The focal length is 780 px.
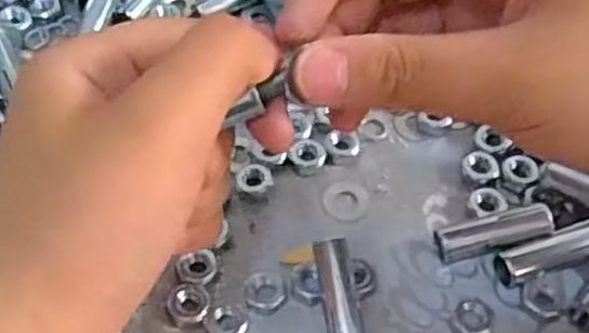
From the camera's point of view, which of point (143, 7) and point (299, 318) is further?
point (143, 7)

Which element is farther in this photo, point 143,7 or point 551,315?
point 143,7

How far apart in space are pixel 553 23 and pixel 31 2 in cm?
23.4

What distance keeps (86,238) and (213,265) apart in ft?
0.33

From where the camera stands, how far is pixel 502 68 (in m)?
0.19

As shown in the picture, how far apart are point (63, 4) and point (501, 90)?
0.725 ft

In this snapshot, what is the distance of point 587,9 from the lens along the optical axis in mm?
181

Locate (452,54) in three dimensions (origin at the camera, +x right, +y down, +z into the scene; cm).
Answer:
(3.8, -2.7, 18.9)

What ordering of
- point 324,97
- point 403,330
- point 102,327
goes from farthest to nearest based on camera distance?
point 403,330, point 324,97, point 102,327

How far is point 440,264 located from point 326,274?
4.4 cm

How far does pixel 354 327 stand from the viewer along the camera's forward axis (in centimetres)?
24.5

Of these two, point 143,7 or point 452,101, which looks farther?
point 143,7

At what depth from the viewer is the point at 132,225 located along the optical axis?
0.553 ft

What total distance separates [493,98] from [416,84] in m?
0.02

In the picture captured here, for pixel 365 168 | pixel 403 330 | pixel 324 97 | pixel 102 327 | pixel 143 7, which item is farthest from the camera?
pixel 143 7

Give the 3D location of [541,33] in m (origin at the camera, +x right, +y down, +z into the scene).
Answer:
(0.058, -0.031, 0.183)

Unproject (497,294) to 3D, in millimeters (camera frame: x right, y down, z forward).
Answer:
(67, 42, 263)

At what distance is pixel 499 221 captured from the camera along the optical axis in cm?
26.7

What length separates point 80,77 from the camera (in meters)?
0.19

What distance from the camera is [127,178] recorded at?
0.17m

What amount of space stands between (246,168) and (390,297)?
0.07 m

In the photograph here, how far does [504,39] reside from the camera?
0.608ft

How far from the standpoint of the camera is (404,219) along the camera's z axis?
27.9cm
